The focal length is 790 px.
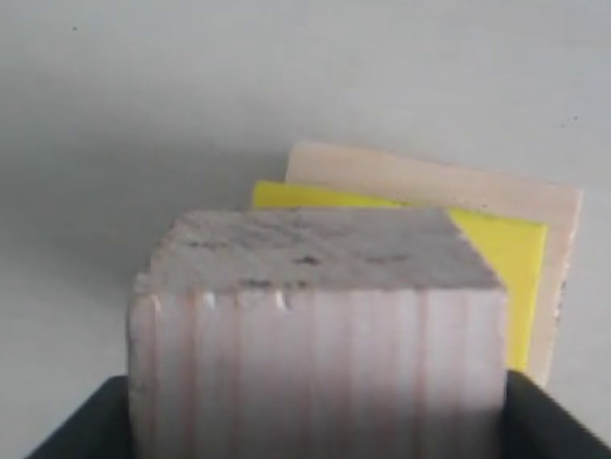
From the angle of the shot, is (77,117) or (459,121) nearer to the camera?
(459,121)

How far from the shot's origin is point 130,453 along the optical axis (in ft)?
0.335

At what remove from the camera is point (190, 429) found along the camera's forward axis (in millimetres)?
98

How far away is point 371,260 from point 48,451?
4.7cm

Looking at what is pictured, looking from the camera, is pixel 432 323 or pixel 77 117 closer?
pixel 432 323

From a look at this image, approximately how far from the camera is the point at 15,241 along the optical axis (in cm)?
33.0

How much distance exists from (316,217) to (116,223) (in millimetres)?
205

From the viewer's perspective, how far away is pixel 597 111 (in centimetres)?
29.0

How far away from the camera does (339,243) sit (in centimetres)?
11.8

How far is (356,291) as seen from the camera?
0.096 metres

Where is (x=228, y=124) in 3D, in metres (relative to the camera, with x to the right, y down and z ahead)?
(-0.031, -0.042, 0.313)

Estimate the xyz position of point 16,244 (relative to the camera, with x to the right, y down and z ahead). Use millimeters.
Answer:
(-120, 6, 330)

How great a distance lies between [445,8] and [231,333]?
0.231 meters

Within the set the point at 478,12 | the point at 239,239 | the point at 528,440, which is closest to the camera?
the point at 528,440

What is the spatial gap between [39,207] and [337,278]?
25.5 centimetres

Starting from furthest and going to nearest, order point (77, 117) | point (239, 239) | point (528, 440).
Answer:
point (77, 117) → point (239, 239) → point (528, 440)

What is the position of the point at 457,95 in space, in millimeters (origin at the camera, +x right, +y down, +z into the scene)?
(57, -51, 297)

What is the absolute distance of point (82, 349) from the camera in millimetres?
326

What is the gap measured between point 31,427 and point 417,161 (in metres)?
0.193

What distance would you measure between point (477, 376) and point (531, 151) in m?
0.210

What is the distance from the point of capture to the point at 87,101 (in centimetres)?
32.2

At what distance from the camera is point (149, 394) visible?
0.097m

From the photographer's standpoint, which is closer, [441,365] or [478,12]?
[441,365]
